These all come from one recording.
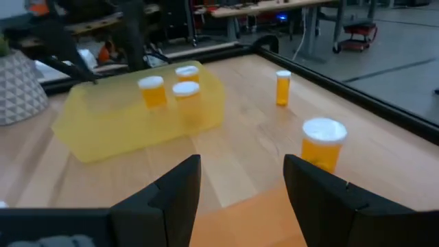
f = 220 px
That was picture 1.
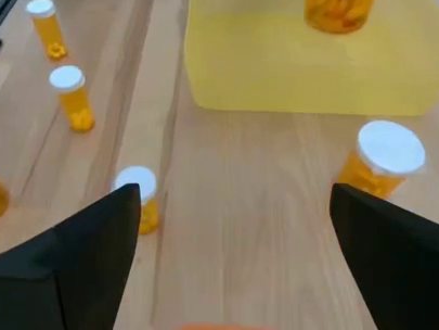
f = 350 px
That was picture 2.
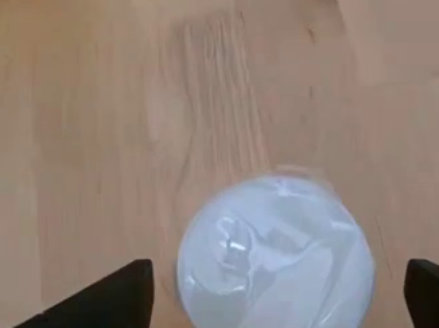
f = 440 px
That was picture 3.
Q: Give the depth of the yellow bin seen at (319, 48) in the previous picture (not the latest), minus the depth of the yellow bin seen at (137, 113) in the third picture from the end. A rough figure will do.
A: 94 millimeters
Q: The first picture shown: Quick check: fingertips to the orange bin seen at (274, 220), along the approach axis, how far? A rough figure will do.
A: Around 83 millimeters
